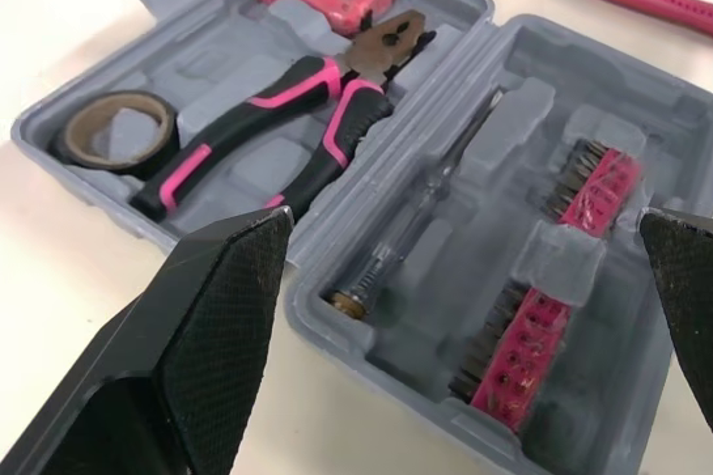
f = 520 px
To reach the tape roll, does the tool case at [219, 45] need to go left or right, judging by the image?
left
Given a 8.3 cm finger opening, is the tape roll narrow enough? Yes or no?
Yes.
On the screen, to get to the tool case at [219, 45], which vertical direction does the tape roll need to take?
up
